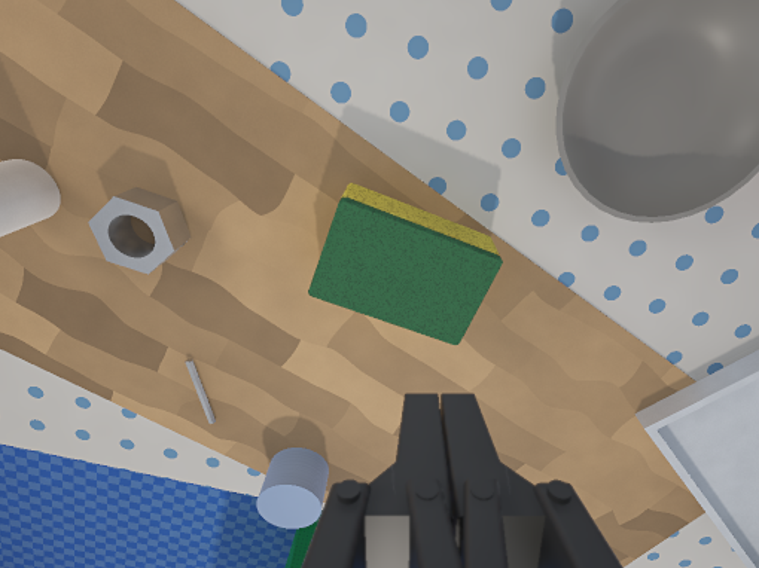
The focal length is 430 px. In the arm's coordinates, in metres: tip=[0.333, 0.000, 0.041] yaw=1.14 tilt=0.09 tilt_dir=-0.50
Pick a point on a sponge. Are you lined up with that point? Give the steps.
Sponge: at (404, 265)
Spot straight below the gripper: (424, 263)
Error right in the image ≈ -0.010 m
Error up in the image ≈ -0.001 m
Image right, in the arm's axes = (cos(yaw), sin(yaw)) = (cos(1.14), sin(1.14)) = (0.418, 0.909)
Image up, in the arm's axes = (-sin(yaw), cos(yaw)) = (-0.909, 0.418)
Move = error right × image right + error up × image up = -0.010 × (0.418, 0.909) + (-0.001) × (-0.909, 0.418) = (-0.003, -0.010) m
Target = tip + move = (0.333, 0.000) + (-0.003, -0.010) = (0.330, -0.010) m
Length of the move = √((-0.003)² + (-0.010)²) = 0.010 m
Lined up (within 0.02 m)? 0.010 < 0.02, so yes
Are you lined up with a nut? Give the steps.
Nut: at (128, 241)
Spot straight below the gripper: (424, 263)
Error right in the image ≈ -0.164 m
Error up in the image ≈ 0.000 m
Image right, in the arm's axes = (cos(yaw), sin(yaw)) = (cos(1.14), sin(1.14)) = (0.418, 0.909)
Image up, in the arm's axes = (-sin(yaw), cos(yaw)) = (-0.909, 0.418)
Move = error right × image right + error up × image up = -0.164 × (0.418, 0.909) + 0.000 × (-0.909, 0.418) = (-0.069, -0.149) m
Target = tip + move = (0.333, 0.000) + (-0.069, -0.149) = (0.264, -0.149) m
Length of the move = √((-0.069)² + (-0.149)²) = 0.164 m
Lined up (within 0.02 m)? 0.164 ≥ 0.02, so no
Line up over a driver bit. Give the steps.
Driver bit: at (200, 391)
Spot straight below the gripper: (424, 263)
Error right in the image ≈ -0.148 m
Error up in the image ≈ -0.110 m
Image right, in the arm's axes = (cos(yaw), sin(yaw)) = (cos(1.14), sin(1.14)) = (0.418, 0.909)
Image up, in the arm's axes = (-sin(yaw), cos(yaw)) = (-0.909, 0.418)
Move = error right × image right + error up × image up = -0.148 × (0.418, 0.909) + (-0.110) × (-0.909, 0.418) = (0.038, -0.181) m
Target = tip + move = (0.333, 0.000) + (0.038, -0.181) = (0.371, -0.181) m
Length of the move = √(0.038² + (-0.181)²) = 0.185 m
Lined up before moving (within 0.02 m)? 0.185 ≥ 0.02, so no
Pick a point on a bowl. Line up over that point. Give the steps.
Bowl: at (680, 92)
Spot straight below the gripper: (424, 263)
Error right in the image ≈ 0.127 m
Error up in the image ≈ 0.079 m
Image right, in the arm's axes = (cos(yaw), sin(yaw)) = (cos(1.14), sin(1.14)) = (0.418, 0.909)
Image up, in the arm's axes = (-sin(yaw), cos(yaw)) = (-0.909, 0.418)
Move = error right × image right + error up × image up = 0.127 × (0.418, 0.909) + 0.079 × (-0.909, 0.418) = (-0.019, 0.148) m
Target = tip + move = (0.333, 0.000) + (-0.019, 0.148) = (0.314, 0.148) m
Length of the move = √((-0.019)² + 0.148²) = 0.149 m
Lined up before moving (within 0.02 m)? 0.149 ≥ 0.02, so no
